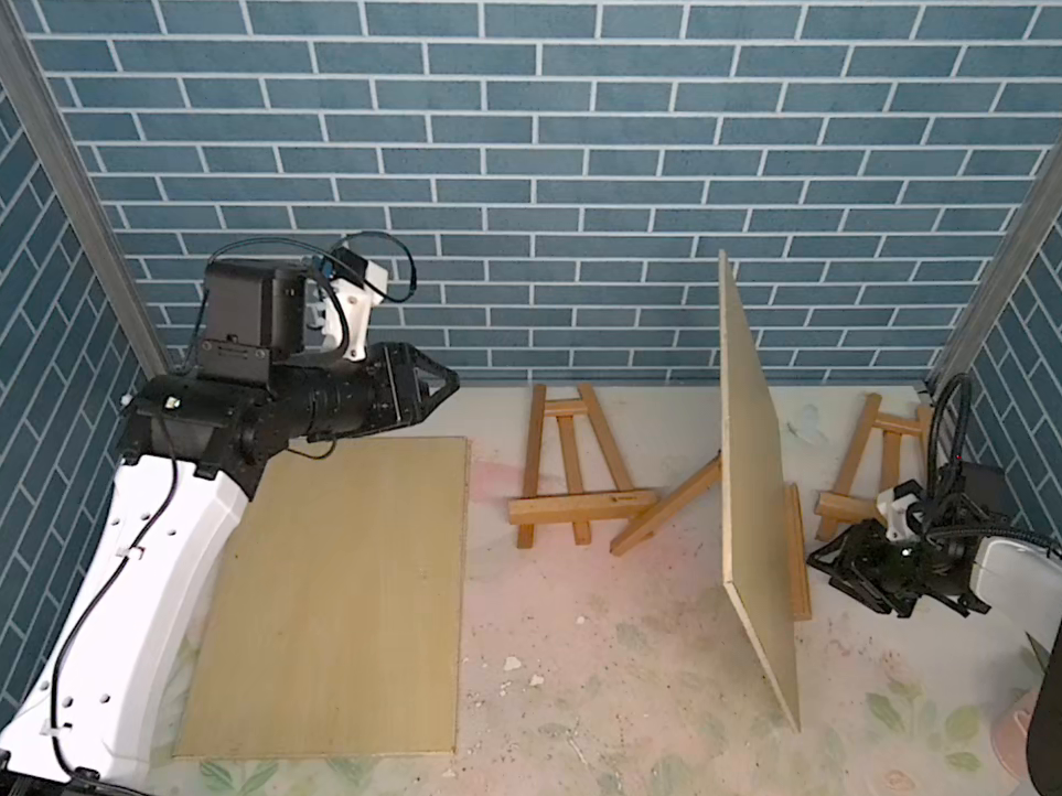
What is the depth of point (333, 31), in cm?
87.1
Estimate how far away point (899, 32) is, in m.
0.874
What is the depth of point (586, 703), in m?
0.919
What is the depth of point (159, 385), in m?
0.502
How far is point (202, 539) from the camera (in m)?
0.476
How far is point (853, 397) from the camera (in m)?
1.221
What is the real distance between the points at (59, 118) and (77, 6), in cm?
13.9
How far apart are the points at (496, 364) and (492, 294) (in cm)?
13.5
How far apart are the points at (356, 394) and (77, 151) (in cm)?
62.8
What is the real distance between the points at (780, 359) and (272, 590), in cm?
80.5
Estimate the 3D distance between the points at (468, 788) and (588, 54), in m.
0.800
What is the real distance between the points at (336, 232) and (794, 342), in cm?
67.6
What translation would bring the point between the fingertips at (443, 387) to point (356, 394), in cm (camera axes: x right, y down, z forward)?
-5.6, 1.4, -10.2
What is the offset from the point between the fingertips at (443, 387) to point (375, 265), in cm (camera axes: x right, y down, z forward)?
-5.0, -9.5, -5.6
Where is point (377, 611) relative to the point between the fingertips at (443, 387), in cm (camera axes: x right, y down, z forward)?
-10.6, 24.7, 26.1
